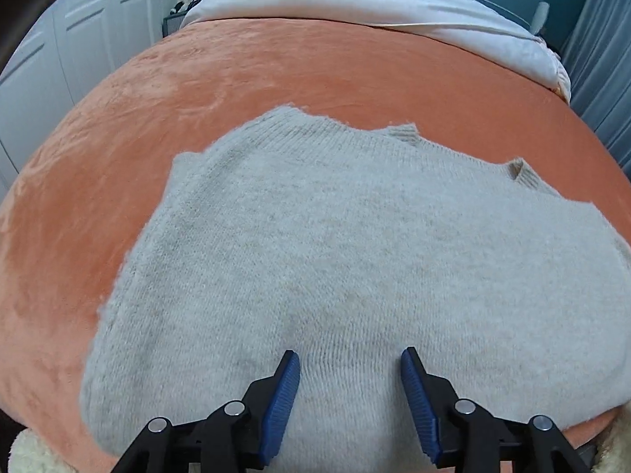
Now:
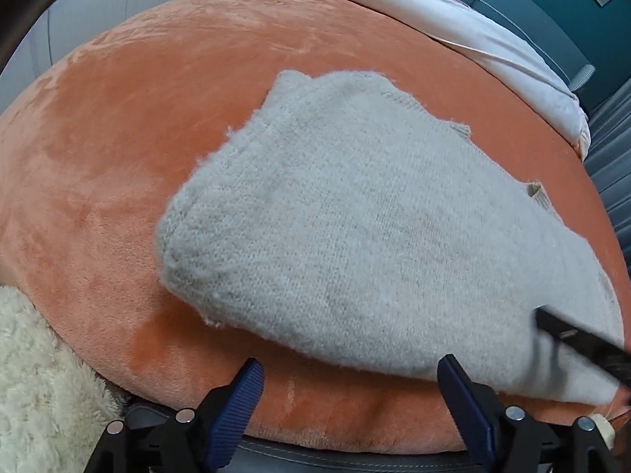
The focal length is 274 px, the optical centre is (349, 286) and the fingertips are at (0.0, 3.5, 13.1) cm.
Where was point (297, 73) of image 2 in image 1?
[188, 154]
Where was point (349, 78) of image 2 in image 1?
[236, 138]
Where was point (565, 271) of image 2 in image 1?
[567, 272]
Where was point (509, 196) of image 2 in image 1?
[474, 205]
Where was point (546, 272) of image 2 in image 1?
[540, 290]
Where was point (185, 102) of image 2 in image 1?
[101, 230]
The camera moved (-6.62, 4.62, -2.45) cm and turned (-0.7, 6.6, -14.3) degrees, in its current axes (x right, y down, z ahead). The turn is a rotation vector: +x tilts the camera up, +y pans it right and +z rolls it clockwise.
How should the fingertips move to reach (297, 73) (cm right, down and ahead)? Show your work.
Same point in image 1: (188, 154)
Lens distortion: too large to triangulate
Estimated depth ≈ 17.3 cm
Right of the camera ≈ -4.3 cm
Down from the camera ≈ -17.7 cm
From the fingertips = (right, down, depth) - fingertips = (-4.3, -17.7, 17.3) - (0.0, 3.5, 13.1) = (-4.3, -21.2, 4.2) cm
Would the fingertips close on that exact spot? no
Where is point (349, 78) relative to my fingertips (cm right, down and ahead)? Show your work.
Same point in image 1: (236, 138)
Lens distortion: too large to triangulate
Estimated depth ≈ 16.8 cm
Right of the camera ≈ 0.0 cm
Down from the camera ≈ -16.3 cm
From the fingertips = (right, down, depth) - fingertips = (0.0, -16.3, 16.8) - (0.0, 3.5, 13.1) = (0.0, -19.8, 3.7) cm
Would the fingertips close on that exact spot? no
